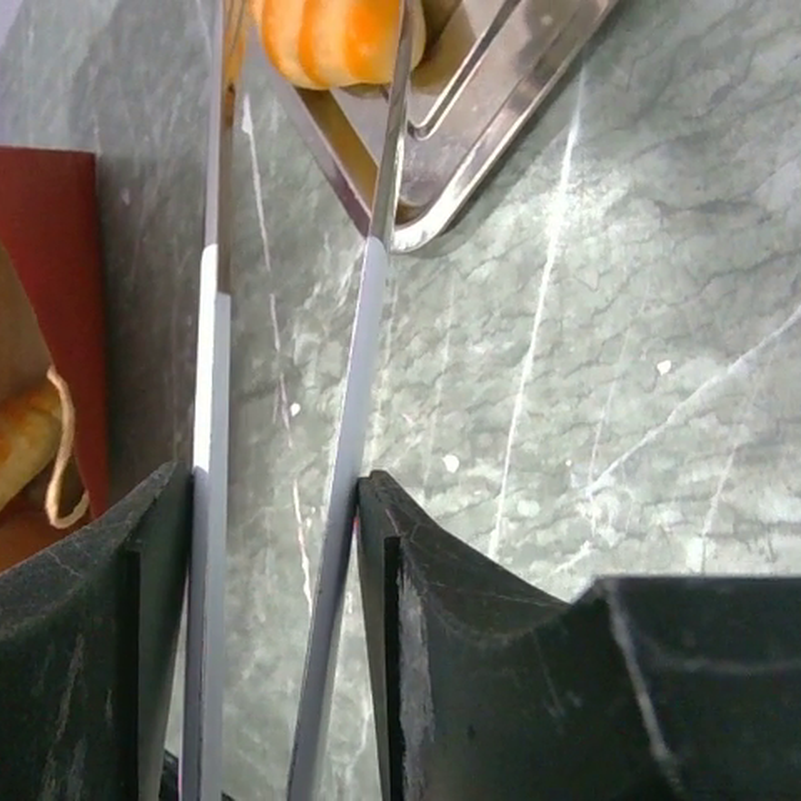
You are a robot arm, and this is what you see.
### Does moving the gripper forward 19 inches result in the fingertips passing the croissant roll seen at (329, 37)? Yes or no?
yes

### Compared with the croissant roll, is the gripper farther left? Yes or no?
yes

